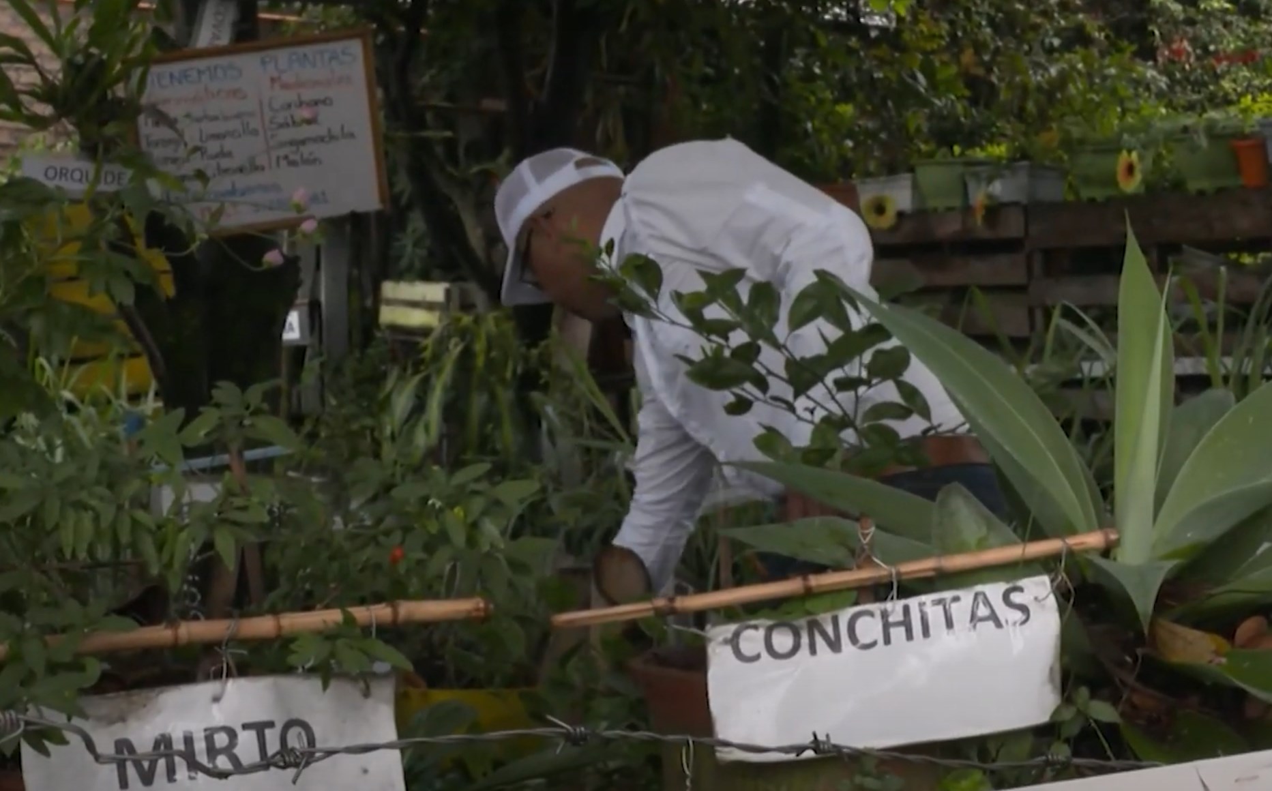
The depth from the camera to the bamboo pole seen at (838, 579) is 2.58m.
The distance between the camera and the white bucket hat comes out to 3.54m.
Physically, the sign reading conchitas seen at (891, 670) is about 0.35m in length.
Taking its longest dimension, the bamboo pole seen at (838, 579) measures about 0.57m.
